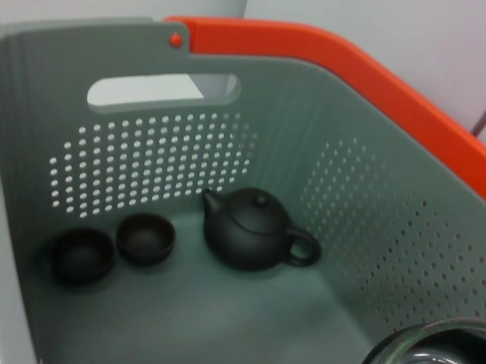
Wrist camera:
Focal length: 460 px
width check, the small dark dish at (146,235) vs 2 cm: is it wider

Yep.

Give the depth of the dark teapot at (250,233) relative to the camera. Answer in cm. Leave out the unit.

37.7

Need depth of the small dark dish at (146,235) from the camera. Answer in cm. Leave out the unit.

38.6

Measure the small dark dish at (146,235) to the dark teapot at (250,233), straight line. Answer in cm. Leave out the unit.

8.8

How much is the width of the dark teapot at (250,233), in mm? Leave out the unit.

81

